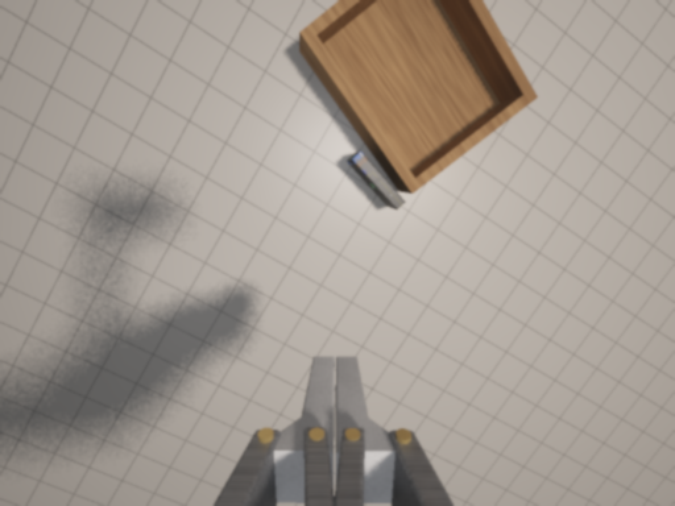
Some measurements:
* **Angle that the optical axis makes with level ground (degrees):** 77 degrees
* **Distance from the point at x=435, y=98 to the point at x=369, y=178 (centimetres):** 9.6cm
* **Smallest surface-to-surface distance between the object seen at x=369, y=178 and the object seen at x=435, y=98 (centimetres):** 0.7cm
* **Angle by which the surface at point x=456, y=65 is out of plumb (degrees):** 90 degrees
